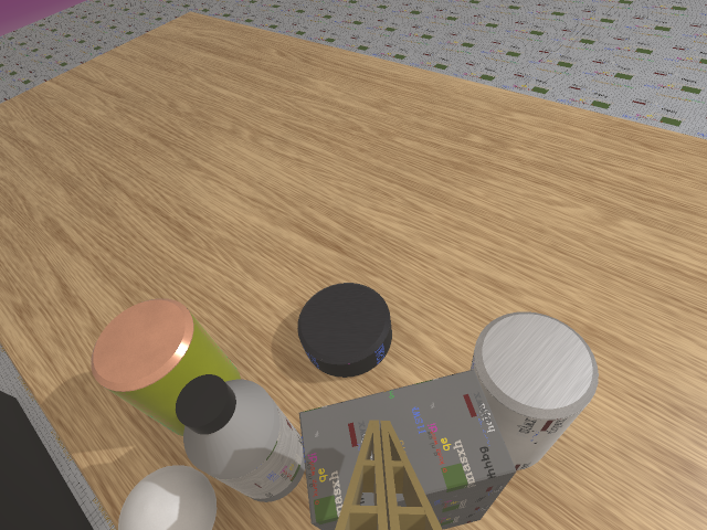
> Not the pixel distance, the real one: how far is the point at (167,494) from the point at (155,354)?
9.1 centimeters
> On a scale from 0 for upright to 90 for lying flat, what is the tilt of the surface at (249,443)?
32°
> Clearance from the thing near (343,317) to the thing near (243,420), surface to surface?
5.3 centimeters
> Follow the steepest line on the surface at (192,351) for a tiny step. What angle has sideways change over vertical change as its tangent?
1°
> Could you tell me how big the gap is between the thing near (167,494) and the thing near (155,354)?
3.0 centimeters
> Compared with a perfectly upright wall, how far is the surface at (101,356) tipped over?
90°
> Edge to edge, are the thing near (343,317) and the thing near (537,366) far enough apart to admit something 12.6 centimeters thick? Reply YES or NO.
NO
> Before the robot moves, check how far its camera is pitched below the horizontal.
50°
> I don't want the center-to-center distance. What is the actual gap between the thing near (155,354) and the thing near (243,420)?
2.5 centimeters
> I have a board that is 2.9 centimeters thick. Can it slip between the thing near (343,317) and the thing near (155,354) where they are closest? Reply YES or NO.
YES
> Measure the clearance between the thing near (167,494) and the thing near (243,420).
1.1 centimeters
